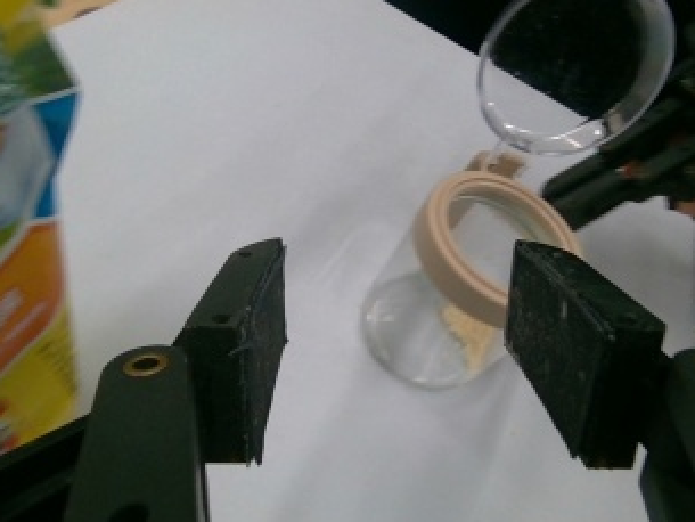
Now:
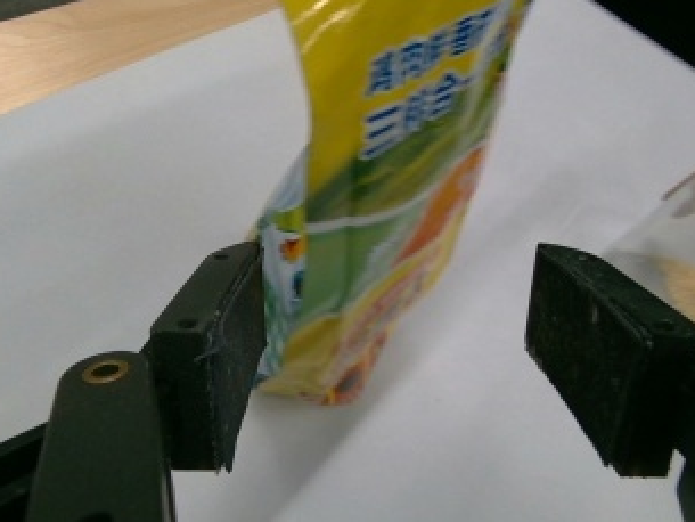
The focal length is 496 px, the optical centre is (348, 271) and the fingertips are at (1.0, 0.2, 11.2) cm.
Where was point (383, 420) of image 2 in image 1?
out of view
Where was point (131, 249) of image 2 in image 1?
out of view
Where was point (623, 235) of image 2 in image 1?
[386, 265]
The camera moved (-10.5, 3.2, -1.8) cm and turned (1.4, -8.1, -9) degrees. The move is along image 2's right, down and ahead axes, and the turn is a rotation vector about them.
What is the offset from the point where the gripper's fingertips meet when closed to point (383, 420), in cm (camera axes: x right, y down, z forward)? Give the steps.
Match in image 1: out of view, so can't triangulate
Depth ≈ 21.5 cm
Right of the camera = (x − centre x) × depth ÷ focal length = (383 − 348) × 21.5 ÷ 496 = 1.5 cm
Down from the camera = (y − centre y) × depth ÷ focal length = (420 − 271) × 21.5 ÷ 496 = 6.5 cm
From the fingertips = (right, down, depth) − fingertips = (1.5, 6.5, 21.5) − (1.0, 0.2, 11.2) = (0.5, 6.3, 10.3) cm
Between the fingers? no
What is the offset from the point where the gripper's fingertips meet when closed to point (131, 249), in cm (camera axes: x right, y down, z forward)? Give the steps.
Match in image 1: out of view, so can't triangulate
Depth ≈ 22.6 cm
Right of the camera = (x − centre x) × depth ÷ focal length = (131 − 348) × 22.6 ÷ 496 = -9.9 cm
Down from the camera = (y − centre y) × depth ÷ focal length = (249 − 271) × 22.6 ÷ 496 = -1.0 cm
From the fingertips = (right, down, depth) − fingertips = (-9.9, -1.0, 22.6) − (1.0, 0.2, 11.2) = (-10.9, -1.2, 11.4) cm
Between the fingers? no
